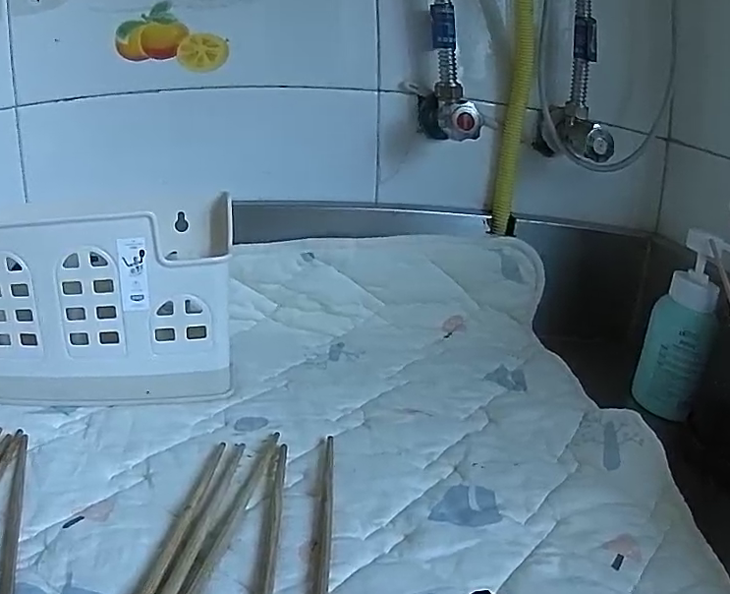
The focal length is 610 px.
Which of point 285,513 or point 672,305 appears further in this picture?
point 672,305

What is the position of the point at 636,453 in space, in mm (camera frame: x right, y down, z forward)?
(195, 95, 385)

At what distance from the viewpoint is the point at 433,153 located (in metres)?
0.569

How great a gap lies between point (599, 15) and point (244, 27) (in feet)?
1.158

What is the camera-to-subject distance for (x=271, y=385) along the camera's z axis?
17.92 inches

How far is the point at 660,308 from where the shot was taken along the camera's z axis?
493 millimetres

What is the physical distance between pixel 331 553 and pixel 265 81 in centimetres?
40.4

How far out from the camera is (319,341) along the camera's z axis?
1.764 ft

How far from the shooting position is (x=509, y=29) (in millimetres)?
538

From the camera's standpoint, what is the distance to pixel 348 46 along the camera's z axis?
0.522 meters

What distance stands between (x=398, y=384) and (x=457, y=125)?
8.58 inches

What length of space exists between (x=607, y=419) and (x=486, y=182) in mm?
264

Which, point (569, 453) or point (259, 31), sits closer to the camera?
point (569, 453)

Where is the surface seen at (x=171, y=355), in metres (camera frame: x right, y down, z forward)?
(-0.136, 0.040, 0.409)

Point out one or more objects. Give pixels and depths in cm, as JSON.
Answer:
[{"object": "teal bottle", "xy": [679, 350], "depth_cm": 47.2}, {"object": "holder", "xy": [94, 311], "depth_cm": 38.3}]

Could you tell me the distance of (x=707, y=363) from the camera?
46.2 centimetres

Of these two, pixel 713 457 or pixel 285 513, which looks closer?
pixel 285 513

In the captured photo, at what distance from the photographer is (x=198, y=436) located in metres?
0.378
